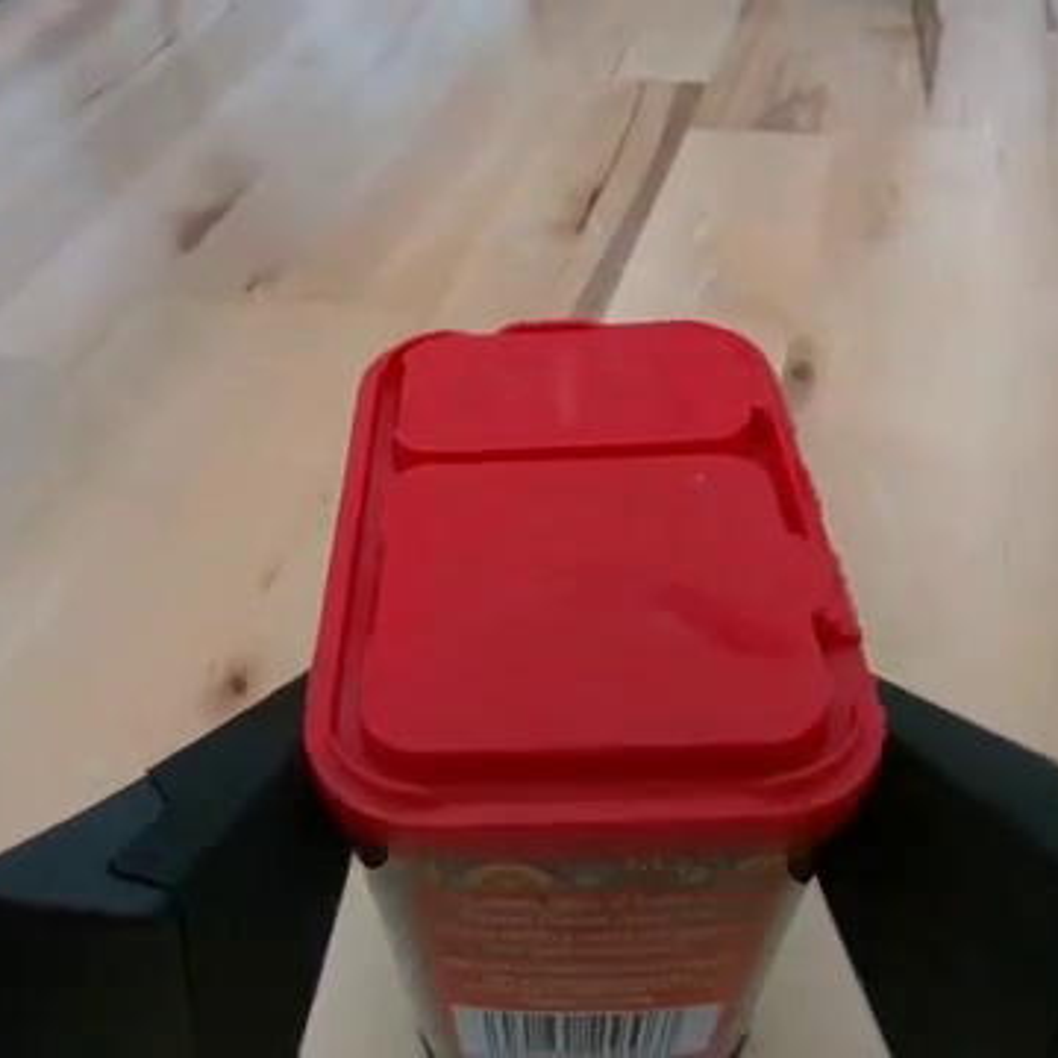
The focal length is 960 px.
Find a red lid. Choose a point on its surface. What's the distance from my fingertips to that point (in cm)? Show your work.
Where the fingertips would meet: at (577, 705), depth ≈ 11.0 cm
Red lid: at (586, 574), depth ≈ 8.2 cm
Ahead = object depth − fingertip depth = 8.2 − 11.0 = -2.8 cm
Right of the fingertips ≈ -0.2 cm
Down from the fingertips ≈ -1.6 cm
Total distance = √(ahead² + right² + down²) = √((-2.8)² + (-0.2)² + (-1.6)²) = 3.2 cm
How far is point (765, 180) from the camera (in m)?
0.28
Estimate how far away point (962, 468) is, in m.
0.20
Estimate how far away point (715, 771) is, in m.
0.07
